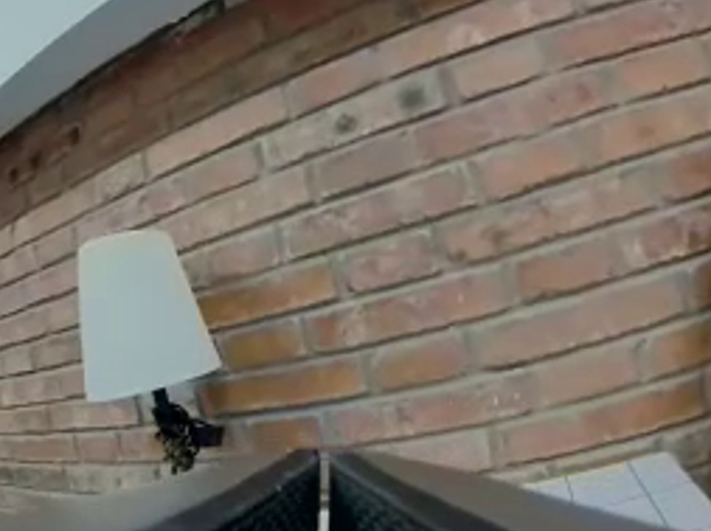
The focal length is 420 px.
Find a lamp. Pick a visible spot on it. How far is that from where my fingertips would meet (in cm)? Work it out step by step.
Where the fingertips would meet: pixel (293, 449), depth ≈ 10.7 cm
Lamp: pixel (144, 335), depth ≈ 41.9 cm
Forward = object depth − fingertip depth = 41.9 − 10.7 = 31.2 cm
Right of the fingertips ≈ -17.5 cm
Down from the fingertips ≈ 3.6 cm
Total distance = √(forward² + right² + down²) = √(31.2² + (-17.5)² + 3.6²) = 36.0 cm
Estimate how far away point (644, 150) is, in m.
0.385
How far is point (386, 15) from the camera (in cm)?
48.4
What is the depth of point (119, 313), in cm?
42.1
